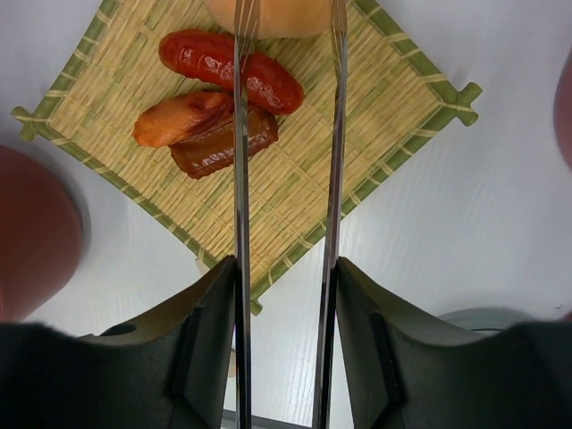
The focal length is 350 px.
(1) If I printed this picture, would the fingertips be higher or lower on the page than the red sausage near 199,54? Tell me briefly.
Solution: In the picture, the fingertips appear lower than the red sausage near 199,54.
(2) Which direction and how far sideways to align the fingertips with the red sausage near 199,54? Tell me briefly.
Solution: Approximately 5.1cm left.
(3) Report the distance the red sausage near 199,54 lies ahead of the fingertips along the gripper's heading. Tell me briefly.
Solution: 12.6cm along the approach axis.
